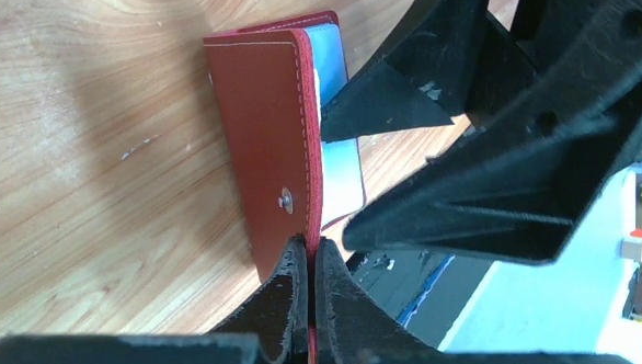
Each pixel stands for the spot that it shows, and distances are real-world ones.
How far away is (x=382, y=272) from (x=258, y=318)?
0.219 metres

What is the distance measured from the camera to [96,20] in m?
0.157

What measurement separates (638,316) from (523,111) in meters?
4.273

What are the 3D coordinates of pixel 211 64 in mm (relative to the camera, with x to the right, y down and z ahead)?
(-42, -45, 183)

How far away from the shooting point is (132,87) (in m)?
0.168

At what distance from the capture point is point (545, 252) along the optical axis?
17.4 centimetres

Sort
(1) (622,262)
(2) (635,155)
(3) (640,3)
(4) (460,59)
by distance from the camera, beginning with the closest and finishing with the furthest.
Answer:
(3) (640,3) < (2) (635,155) < (4) (460,59) < (1) (622,262)

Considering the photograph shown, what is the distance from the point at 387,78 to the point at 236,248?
0.325 feet

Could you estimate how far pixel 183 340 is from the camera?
0.111 ft

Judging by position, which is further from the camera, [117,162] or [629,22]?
[117,162]

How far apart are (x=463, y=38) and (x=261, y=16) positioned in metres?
0.087

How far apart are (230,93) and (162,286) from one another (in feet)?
0.263

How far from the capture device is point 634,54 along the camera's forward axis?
0.382ft

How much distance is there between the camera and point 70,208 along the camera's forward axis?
158 mm

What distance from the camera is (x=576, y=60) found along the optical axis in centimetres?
13.0

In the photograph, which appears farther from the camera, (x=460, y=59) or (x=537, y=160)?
(x=460, y=59)

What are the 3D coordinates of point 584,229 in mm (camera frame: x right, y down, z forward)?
(332, 60, 595)

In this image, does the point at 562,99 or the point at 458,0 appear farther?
the point at 458,0

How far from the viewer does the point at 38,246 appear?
0.498 feet

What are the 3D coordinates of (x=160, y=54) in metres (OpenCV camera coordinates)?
(-0.059, -0.047, 0.175)

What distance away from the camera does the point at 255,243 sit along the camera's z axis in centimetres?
20.8

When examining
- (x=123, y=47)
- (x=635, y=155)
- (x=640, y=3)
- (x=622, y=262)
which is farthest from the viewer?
(x=622, y=262)

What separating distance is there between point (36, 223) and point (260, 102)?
82mm
